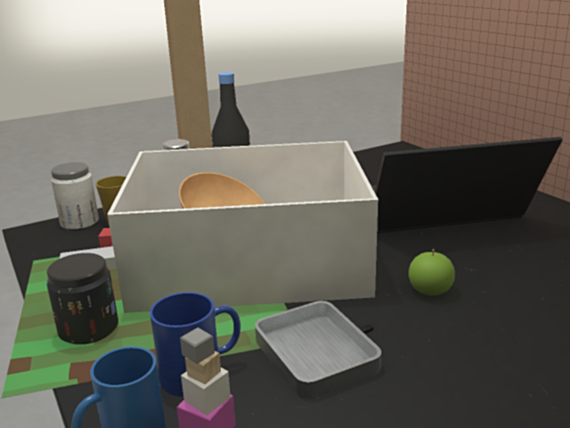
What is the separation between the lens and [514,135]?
4.530 feet

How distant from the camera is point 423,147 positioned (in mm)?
1663

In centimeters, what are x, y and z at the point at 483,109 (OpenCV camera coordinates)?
(47.4, -25.0, 144.4)

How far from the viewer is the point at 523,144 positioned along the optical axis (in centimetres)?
106.4

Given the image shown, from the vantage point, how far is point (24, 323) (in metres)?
0.936

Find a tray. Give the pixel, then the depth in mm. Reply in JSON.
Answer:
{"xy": [317, 349], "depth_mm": 846}

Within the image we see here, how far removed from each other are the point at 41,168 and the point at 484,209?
3.249 m

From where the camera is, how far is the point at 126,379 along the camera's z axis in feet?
2.332

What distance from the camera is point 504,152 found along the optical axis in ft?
3.510

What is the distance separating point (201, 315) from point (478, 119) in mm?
951

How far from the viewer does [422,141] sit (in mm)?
1660

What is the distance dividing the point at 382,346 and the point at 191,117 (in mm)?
3177

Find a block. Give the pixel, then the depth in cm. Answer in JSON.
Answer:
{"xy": [204, 368], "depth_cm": 60.7}

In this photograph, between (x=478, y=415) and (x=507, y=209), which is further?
(x=507, y=209)

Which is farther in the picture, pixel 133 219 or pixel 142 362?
pixel 133 219

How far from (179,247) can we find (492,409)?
48.6 cm

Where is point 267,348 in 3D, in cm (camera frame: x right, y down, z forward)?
(-2.4, 18.4, 83.0)

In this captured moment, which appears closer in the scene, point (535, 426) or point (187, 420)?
point (187, 420)

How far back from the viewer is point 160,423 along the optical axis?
687 mm
